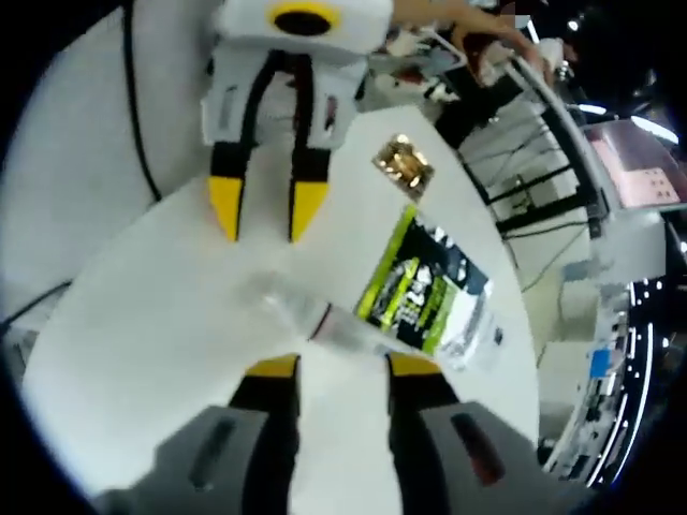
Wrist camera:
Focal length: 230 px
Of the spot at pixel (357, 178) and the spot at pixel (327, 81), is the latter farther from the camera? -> No.
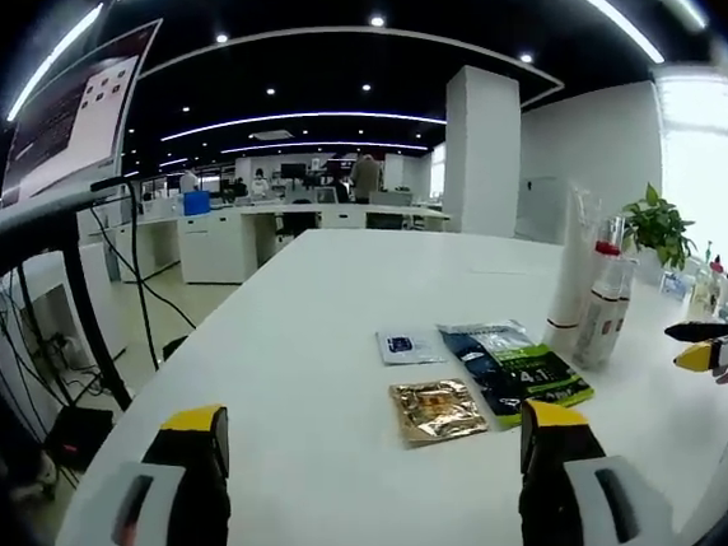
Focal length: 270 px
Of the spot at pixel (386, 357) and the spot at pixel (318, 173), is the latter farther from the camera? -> Yes.
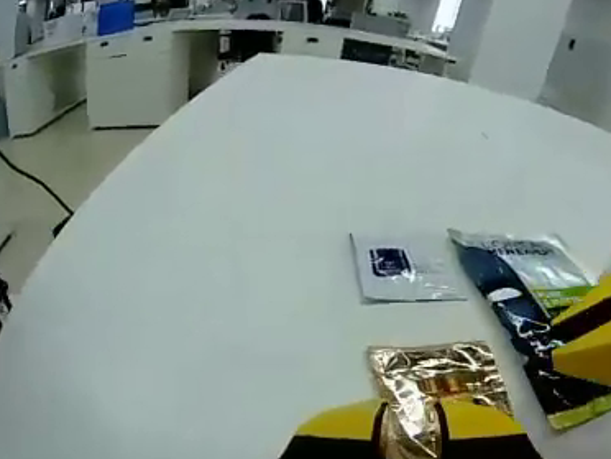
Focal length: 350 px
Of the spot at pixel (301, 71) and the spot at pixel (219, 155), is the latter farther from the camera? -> No.
